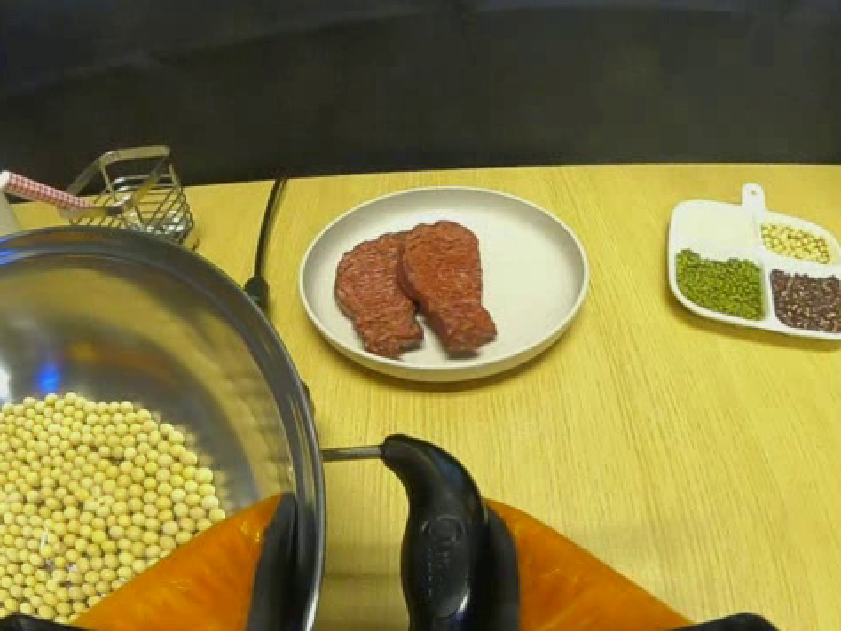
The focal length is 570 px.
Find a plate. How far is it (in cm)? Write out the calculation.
Position in the image: (529, 249)
Edge pixels: (300, 284), (586, 284)
Span in pixels = 586 − 300 = 286 px
Physical span ≈ 21.0 cm
Distance from the camera = focal length × physical span / span in pixels = 570 × 21.0 / 286 = 41.9 cm
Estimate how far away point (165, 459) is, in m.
0.19
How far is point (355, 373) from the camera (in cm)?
37.7
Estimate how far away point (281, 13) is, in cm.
51.0
